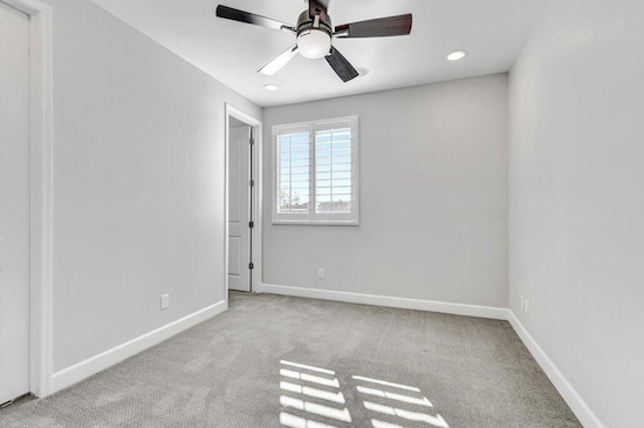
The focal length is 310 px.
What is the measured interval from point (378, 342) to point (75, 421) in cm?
211

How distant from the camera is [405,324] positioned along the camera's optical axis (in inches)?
125

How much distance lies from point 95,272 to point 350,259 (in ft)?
8.61

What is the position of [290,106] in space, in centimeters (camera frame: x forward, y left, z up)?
(417, 43, 146)

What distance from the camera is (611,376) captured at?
1.41 metres

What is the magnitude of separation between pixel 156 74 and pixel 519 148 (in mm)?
3290

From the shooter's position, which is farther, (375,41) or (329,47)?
(375,41)

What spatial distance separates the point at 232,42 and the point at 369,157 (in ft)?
6.41

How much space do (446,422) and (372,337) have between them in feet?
3.82

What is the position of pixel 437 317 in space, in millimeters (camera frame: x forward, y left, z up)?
(3385, -1234, -1103)

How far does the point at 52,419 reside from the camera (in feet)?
5.41

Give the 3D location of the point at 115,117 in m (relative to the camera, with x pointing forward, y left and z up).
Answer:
(2.27, 1.55, 0.72)

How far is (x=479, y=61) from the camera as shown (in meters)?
3.02

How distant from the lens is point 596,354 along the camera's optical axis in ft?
5.03

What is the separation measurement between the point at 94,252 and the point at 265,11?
6.88ft

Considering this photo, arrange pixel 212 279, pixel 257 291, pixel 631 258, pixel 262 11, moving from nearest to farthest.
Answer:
pixel 631 258 → pixel 262 11 → pixel 212 279 → pixel 257 291

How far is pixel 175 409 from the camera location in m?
1.75

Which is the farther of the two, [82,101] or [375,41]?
[375,41]

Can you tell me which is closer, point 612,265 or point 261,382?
point 612,265

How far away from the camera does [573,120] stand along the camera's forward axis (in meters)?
1.78

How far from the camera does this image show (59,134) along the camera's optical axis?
1.90 meters

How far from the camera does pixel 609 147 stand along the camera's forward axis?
142 cm

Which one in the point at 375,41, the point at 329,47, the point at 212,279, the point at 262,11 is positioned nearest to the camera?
the point at 329,47
